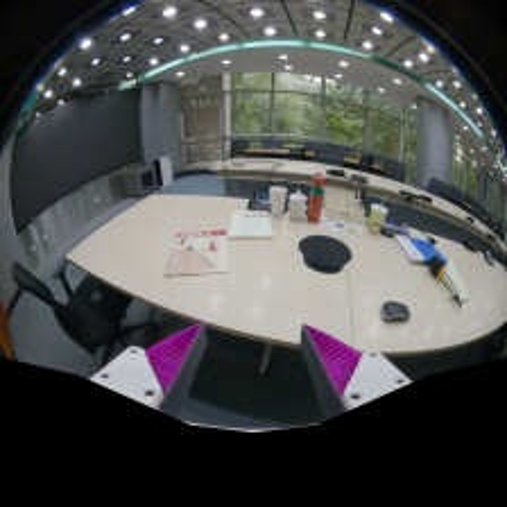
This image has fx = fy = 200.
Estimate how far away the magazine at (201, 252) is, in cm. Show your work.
True size ≈ 20.6 cm
Endpoints: (171, 254), (226, 251)
Size in the image = √((226 − 171)² + (254 − 251)²) = 55 px
Distance from the camera = focal length × true size / size in the image = 200 × 20.6 / 55 = 74.9 cm
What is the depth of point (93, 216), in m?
2.99
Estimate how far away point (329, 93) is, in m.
3.57
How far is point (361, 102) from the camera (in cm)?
342.1
